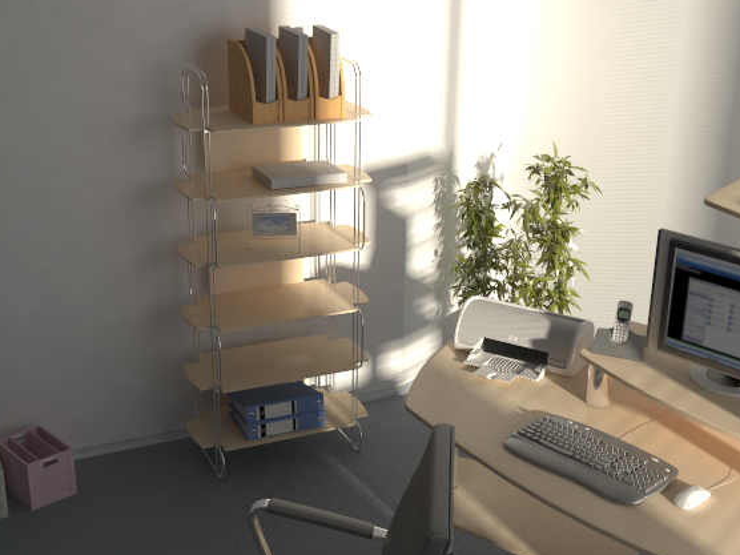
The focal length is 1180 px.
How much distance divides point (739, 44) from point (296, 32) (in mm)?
1816

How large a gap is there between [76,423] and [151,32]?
5.10 ft

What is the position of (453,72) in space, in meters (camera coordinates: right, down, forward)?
(0.35, -0.87, 5.03)

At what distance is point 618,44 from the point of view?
5.05 meters

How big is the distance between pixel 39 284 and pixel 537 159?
214cm

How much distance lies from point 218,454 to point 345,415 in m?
0.53

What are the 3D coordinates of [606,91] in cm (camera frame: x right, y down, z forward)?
(103, -81, 514)

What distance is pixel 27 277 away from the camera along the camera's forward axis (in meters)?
4.41

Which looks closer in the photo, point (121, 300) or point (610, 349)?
point (610, 349)

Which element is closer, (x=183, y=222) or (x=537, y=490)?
(x=537, y=490)

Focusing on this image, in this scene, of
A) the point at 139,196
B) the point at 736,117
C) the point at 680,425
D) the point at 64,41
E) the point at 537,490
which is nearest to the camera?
the point at 537,490

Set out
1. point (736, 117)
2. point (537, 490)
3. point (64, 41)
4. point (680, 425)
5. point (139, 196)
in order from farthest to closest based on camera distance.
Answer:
1. point (736, 117)
2. point (139, 196)
3. point (64, 41)
4. point (680, 425)
5. point (537, 490)

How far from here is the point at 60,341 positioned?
455 cm

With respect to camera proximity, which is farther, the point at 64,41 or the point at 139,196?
the point at 139,196

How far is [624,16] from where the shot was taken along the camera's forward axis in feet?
16.4

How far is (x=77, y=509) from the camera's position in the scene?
172 inches

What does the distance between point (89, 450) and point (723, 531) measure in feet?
8.80

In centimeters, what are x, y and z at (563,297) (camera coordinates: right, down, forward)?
(83, 9, 505)

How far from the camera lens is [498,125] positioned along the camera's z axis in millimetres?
5416

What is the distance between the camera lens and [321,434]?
493cm

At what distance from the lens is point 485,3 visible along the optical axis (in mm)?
5092

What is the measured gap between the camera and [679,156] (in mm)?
5010

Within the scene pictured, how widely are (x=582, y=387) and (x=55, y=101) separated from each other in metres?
2.10
